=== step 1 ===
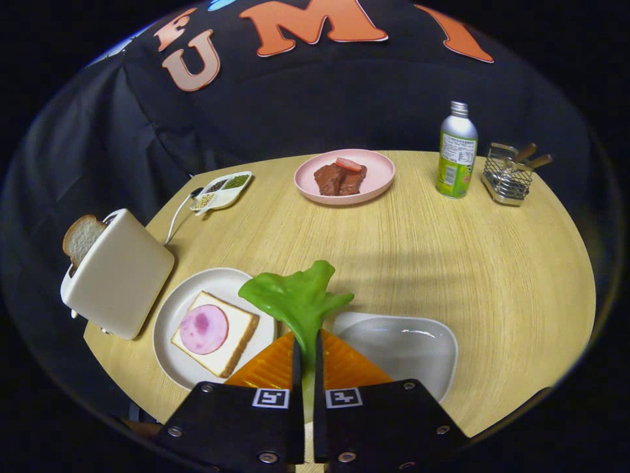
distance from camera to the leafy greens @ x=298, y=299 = 15.2 cm.
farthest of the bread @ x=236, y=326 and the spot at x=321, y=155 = The spot at x=321, y=155.
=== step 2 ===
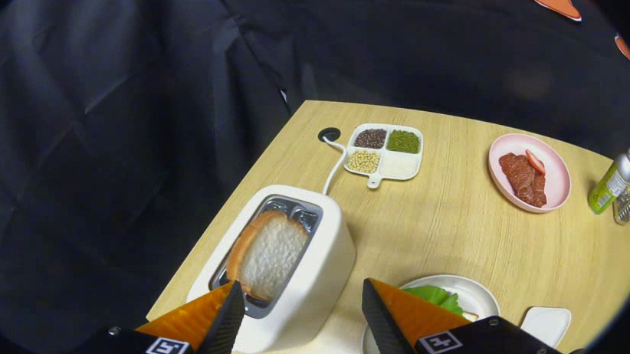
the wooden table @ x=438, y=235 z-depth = 37.2 cm.
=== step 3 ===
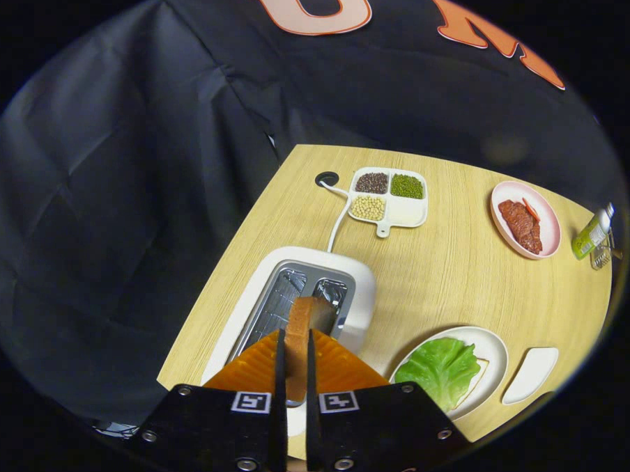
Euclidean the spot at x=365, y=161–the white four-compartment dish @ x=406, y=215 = 21.7 cm.
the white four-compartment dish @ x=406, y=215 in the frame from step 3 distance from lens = 40.2 cm.
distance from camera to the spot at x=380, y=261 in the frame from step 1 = 26.9 cm.
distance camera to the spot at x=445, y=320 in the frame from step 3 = 29.3 cm.
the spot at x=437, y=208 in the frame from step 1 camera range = 30.5 cm.
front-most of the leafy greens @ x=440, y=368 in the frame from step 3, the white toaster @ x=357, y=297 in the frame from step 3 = The white toaster.
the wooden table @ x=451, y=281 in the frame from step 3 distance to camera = 32.6 cm.
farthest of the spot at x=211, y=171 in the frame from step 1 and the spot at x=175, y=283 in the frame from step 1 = The spot at x=211, y=171 in the frame from step 1.
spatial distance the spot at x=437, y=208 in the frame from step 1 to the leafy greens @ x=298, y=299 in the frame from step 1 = 27.9 cm.
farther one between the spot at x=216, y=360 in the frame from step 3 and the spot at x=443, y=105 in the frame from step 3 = The spot at x=443, y=105 in the frame from step 3.
